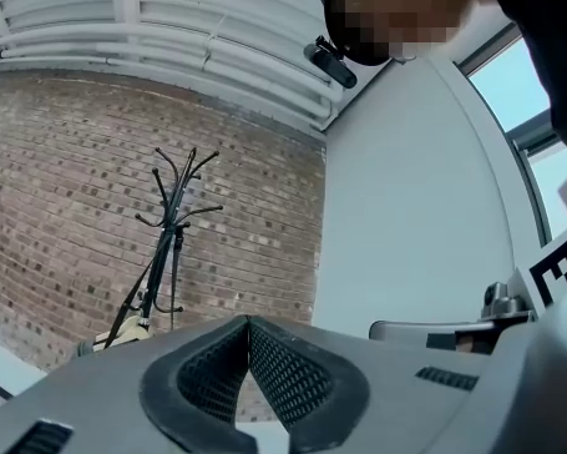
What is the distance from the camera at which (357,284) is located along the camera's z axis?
3.411ft

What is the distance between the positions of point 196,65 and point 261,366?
1.59m

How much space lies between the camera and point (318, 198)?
146.6 cm

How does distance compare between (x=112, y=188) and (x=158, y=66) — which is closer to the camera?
(x=112, y=188)

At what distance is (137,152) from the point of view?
2.951 ft

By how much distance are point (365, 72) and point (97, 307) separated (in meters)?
2.34

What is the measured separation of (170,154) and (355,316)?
1460 millimetres

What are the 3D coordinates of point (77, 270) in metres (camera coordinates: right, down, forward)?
(-1.053, 0.237, 0.613)

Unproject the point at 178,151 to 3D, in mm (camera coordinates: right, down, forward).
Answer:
(-657, -493, 1033)

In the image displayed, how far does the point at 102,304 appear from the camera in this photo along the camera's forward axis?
2.125ft

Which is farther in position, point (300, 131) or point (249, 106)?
point (300, 131)

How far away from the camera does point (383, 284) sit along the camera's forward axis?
90.9cm

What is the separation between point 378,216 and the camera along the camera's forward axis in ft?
3.48

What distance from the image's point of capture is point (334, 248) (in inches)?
49.95

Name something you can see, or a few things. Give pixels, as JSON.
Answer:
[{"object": "cream bag", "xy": [131, 333]}, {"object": "black coat rack", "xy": [175, 218]}]

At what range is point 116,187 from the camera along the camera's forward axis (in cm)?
80.1

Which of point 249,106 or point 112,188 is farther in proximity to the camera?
point 249,106

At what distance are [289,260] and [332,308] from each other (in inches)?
15.85
